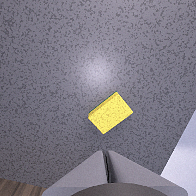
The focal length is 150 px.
(1) Work out how far the point at (2, 69) is from the camera's viewpoint. Use a full sentence.
Solution: The range from the camera to the point at (2, 69) is 39.0 cm.
(2) What distance is the point at (114, 32) from the camera at? Use a full sentence.
Solution: From the lens, the point at (114, 32) is about 37.7 cm away.
(3) What's the range from the camera to the sponge at (109, 113)? Use a full sentence.
Solution: The camera is separated from the sponge at (109, 113) by 40.2 cm.
(4) How much is the distance from the point at (114, 32) to the sponge at (109, 113)? Use a full sentence.
Solution: distance from the point at (114, 32) to the sponge at (109, 113) is roughly 21.1 cm
(5) Which has more distance from the camera: the point at (22, 192) or the point at (40, 86)? Use a full sentence.
Solution: When the point at (40, 86) and the point at (22, 192) are compared by camera distance, the farther is the point at (22, 192).
